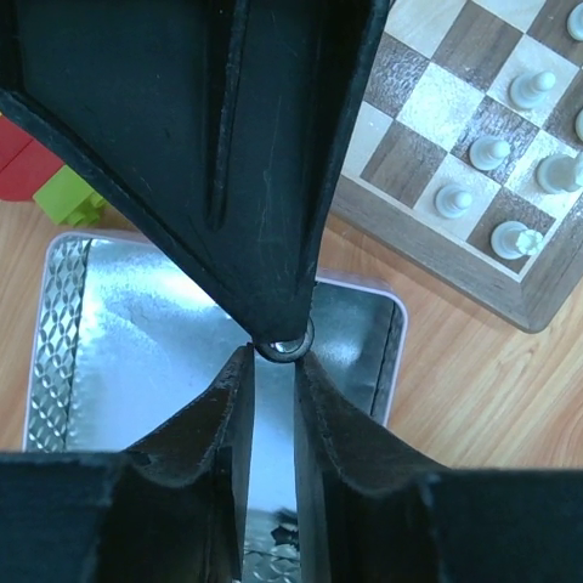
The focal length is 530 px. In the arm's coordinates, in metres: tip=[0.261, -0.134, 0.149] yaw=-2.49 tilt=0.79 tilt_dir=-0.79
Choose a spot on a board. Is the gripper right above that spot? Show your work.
Board: pixel (460, 45)
Spot straight below the gripper: (307, 300)
Offset right in the picture ≈ 0.070 m
Offset up in the picture ≈ 0.123 m
Picture right, in the arm's axes = (cos(yaw), sin(yaw)) = (cos(-2.49), sin(-2.49)) = (-0.795, -0.606)
Picture up, in the arm's axes = (-sin(yaw), cos(yaw)) = (0.606, -0.795)
Move = offset right · picture right + offset up · picture up = 0.070 · (-0.795, -0.606) + 0.123 · (0.606, -0.795) = (0.019, -0.140) m
Goal = tip + move = (0.261, -0.134) + (0.019, -0.140) = (0.280, -0.274) m
Length of the move = √(0.019² + (-0.140)²) = 0.141 m
Lined up (within 0.02 m)? 0.141 ≥ 0.02, so no
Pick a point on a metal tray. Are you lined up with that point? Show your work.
Metal tray: pixel (135, 340)
Spot straight below the gripper: (307, 300)
Offset right in the picture ≈ -0.096 m
Offset up in the picture ≈ -0.025 m
Picture right, in the arm's axes = (cos(yaw), sin(yaw)) = (cos(-2.49), sin(-2.49)) = (-0.795, -0.606)
Picture up, in the arm's axes = (-sin(yaw), cos(yaw)) = (0.606, -0.795)
Move = offset right · picture right + offset up · picture up = -0.096 · (-0.795, -0.606) + (-0.025) · (0.606, -0.795) = (0.061, 0.078) m
Goal = tip + move = (0.261, -0.134) + (0.061, 0.078) = (0.322, -0.056) m
Length of the move = √(0.061² + 0.078²) = 0.099 m
Lined up (within 0.02 m)? 0.099 ≥ 0.02, so no
